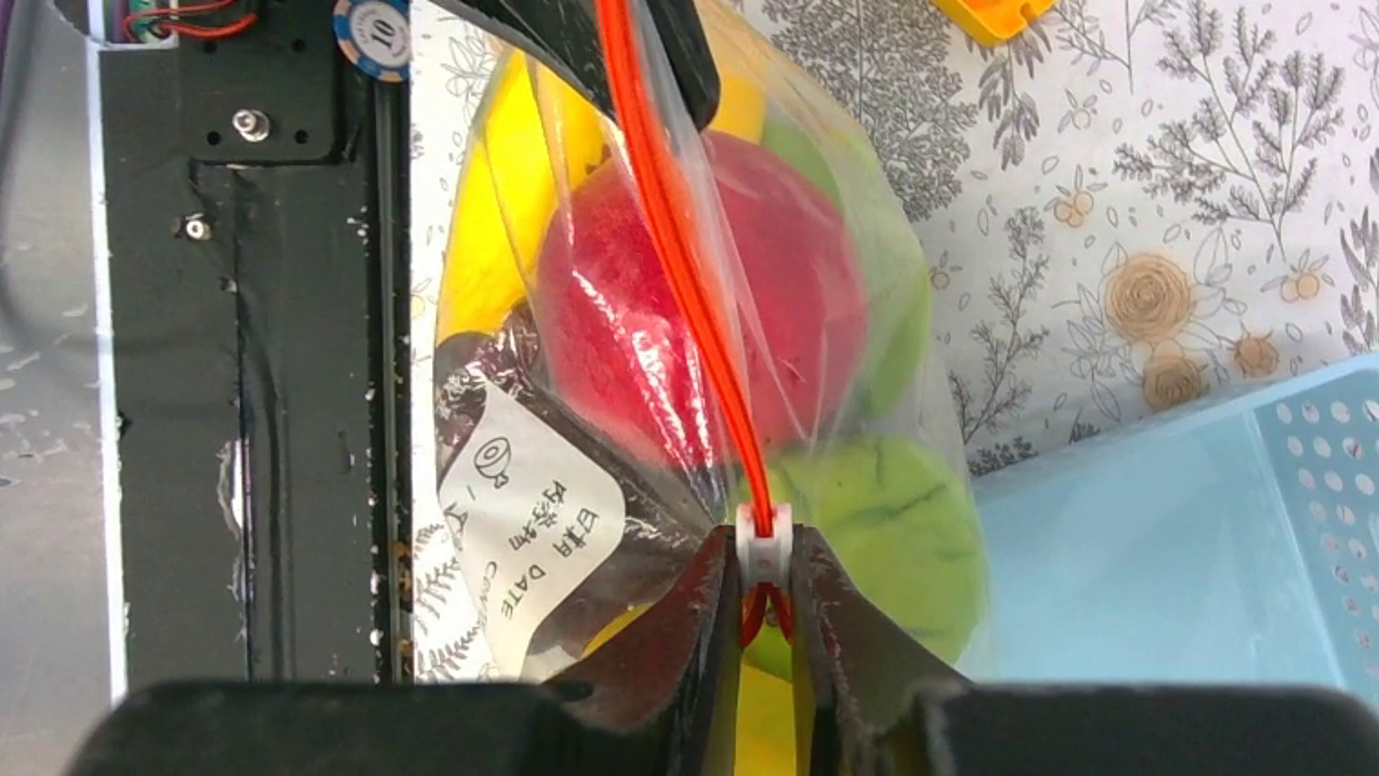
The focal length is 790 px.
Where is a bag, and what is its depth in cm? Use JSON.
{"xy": [595, 453], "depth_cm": 17.2}
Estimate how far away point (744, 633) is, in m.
0.130
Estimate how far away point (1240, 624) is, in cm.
35.6
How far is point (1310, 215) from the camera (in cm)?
34.7
